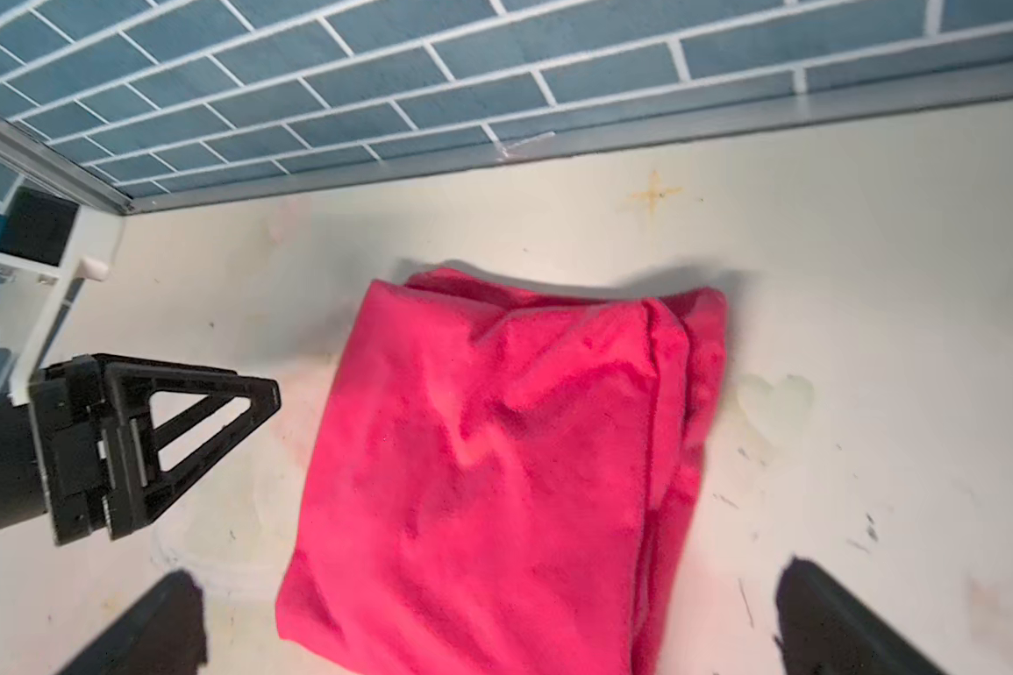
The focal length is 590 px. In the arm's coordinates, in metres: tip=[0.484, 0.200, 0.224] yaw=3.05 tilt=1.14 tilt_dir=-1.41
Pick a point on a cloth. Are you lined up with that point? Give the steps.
Cloth: at (509, 451)
Where the gripper would land if lowered vertically: (715, 655)
Error right in the picture ≈ -0.076 m
Error up in the picture ≈ 0.082 m
Picture right, in the arm's axes = (cos(yaw), sin(yaw)) = (cos(3.05), sin(3.05)) = (-0.996, 0.091)
Picture up, in the arm's axes = (-sin(yaw), cos(yaw)) = (-0.091, -0.996)
Move = error right × picture right + error up × picture up = -0.076 × (-0.996, 0.091) + 0.082 × (-0.091, -0.996) = (0.068, -0.089) m
Target = tip + move = (0.484, 0.200) + (0.068, -0.089) = (0.552, 0.111) m
Distance to move = √(0.068² + (-0.089)²) = 0.112 m
Lined up (within 0.02 m)? 0.112 ≥ 0.02, so no
